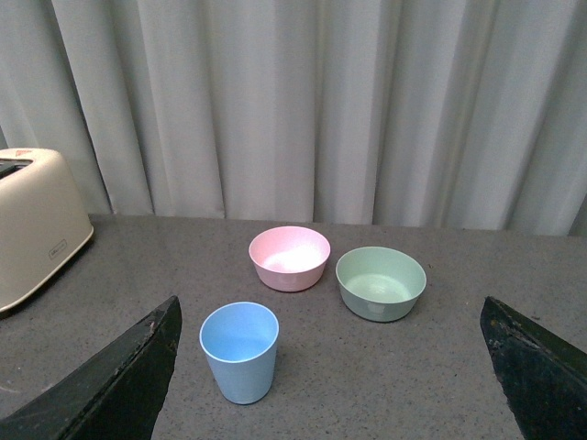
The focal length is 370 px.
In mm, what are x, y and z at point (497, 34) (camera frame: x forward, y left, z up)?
(551, -310, 290)

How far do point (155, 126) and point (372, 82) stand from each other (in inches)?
14.54

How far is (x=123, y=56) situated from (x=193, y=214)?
295mm

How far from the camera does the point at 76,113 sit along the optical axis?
619 millimetres

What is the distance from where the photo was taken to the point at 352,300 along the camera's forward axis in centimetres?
46.7

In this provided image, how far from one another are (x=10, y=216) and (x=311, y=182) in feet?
1.48

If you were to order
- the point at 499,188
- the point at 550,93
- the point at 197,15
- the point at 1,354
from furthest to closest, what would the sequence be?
1. the point at 499,188
2. the point at 550,93
3. the point at 197,15
4. the point at 1,354

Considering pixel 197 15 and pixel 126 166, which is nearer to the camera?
pixel 197 15

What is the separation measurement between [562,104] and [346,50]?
365 mm

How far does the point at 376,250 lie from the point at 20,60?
0.61m

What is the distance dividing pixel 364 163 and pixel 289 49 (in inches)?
8.68

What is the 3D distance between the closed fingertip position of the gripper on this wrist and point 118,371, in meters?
0.05

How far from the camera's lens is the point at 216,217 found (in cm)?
71.6

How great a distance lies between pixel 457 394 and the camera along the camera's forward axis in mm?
383

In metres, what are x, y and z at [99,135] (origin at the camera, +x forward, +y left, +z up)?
(0.609, 0.327, 0.150)

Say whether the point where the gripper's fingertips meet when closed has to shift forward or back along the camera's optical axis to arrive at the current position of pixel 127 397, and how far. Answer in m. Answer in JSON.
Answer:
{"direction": "back", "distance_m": 0.028}

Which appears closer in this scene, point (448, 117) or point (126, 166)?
point (448, 117)

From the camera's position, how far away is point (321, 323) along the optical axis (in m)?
0.47

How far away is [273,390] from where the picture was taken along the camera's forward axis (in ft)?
1.27

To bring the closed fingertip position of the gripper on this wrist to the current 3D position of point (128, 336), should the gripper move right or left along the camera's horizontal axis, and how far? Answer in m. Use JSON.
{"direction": "left", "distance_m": 0.044}

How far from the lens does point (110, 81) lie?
56.8cm

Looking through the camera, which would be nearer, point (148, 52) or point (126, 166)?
point (148, 52)

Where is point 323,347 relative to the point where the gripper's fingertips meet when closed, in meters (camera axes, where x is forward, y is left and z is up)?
(0.338, -0.027, -0.126)

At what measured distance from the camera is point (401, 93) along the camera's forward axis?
60.3 cm

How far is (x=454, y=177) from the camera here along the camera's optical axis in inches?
27.03

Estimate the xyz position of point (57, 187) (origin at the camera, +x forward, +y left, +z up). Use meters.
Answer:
(0.546, 0.357, 0.056)

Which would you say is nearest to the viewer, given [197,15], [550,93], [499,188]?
[197,15]
